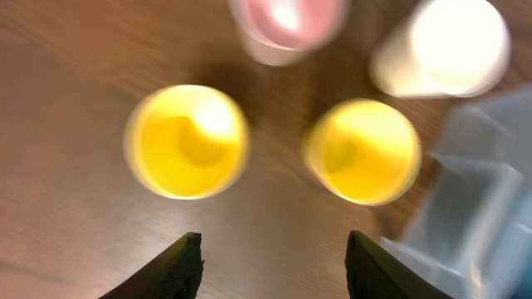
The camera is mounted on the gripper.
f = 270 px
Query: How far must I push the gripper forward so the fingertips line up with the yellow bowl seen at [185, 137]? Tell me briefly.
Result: Estimated 16.9 centimeters.
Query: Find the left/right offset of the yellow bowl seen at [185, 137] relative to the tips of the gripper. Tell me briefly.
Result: 7.9 centimeters to the left, more or less.
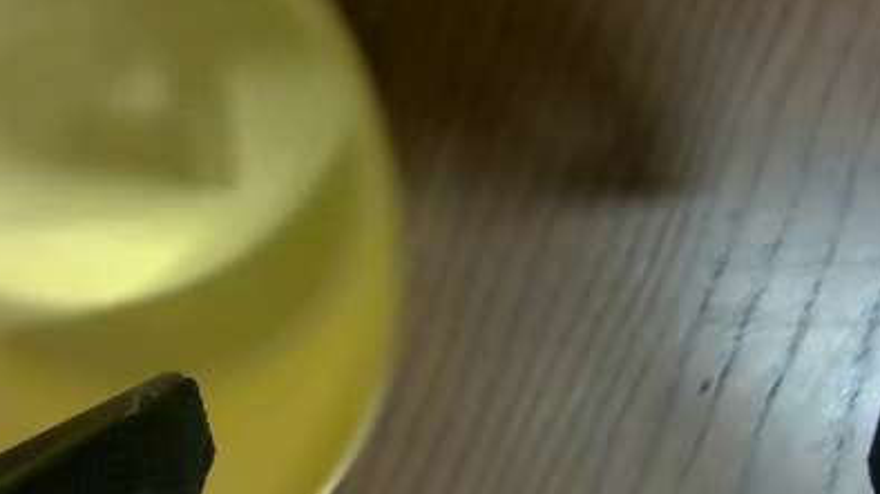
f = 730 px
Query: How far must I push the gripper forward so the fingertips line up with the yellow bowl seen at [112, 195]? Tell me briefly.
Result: Estimated 4.7 centimeters.
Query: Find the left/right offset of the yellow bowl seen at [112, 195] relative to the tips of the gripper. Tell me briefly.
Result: 7.7 centimeters to the left, more or less.
